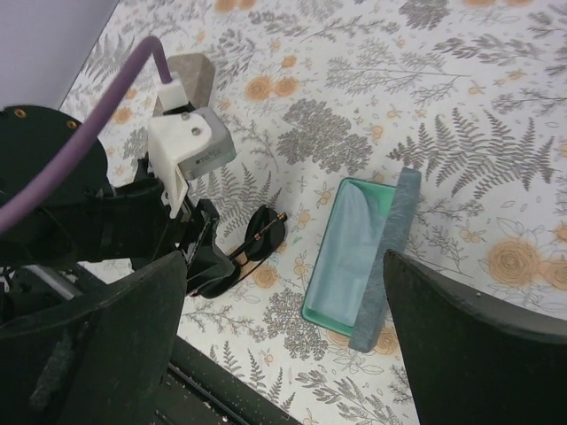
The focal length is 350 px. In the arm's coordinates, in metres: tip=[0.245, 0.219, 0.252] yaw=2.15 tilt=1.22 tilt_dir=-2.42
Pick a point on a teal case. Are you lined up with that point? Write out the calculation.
Teal case: pixel (378, 194)
Spot straight below the gripper: (369, 301)
Offset right in the picture ~ 0.021 m
Offset up in the picture ~ 0.109 m
Picture right, in the arm's axes = (cos(yaw), sin(yaw)) = (cos(2.15), sin(2.15)) = (-0.547, 0.837)
Picture up, in the arm's axes = (-sin(yaw), cos(yaw)) = (-0.837, -0.547)
Move = offset right * picture right + offset up * picture up = 0.021 * (-0.547, 0.837) + 0.109 * (-0.837, -0.547) = (-0.103, -0.042) m
Target = tip + move = (0.245, 0.219) + (-0.103, -0.042) = (0.142, 0.177) m
Length of the move = sqrt((-0.103)**2 + (-0.042)**2) = 0.111 m
Lined up (within 0.02 m)? 0.111 >= 0.02, so no
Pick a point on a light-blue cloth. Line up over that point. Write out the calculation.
Light-blue cloth: pixel (353, 234)
Spot straight below the gripper: (369, 301)
Offset right in the picture ~ -0.010 m
Offset up in the picture ~ 0.069 m
Picture right, in the arm's axes = (cos(yaw), sin(yaw)) = (cos(2.15), sin(2.15)) = (-0.547, 0.837)
Picture up, in the arm's axes = (-sin(yaw), cos(yaw)) = (-0.837, -0.547)
Move = offset right * picture right + offset up * picture up = -0.010 * (-0.547, 0.837) + 0.069 * (-0.837, -0.547) = (-0.052, -0.046) m
Target = tip + move = (0.245, 0.219) + (-0.052, -0.046) = (0.193, 0.173) m
Length of the move = sqrt((-0.052)**2 + (-0.046)**2) = 0.069 m
Lined up already (within 0.02 m)? 0.069 >= 0.02, so no
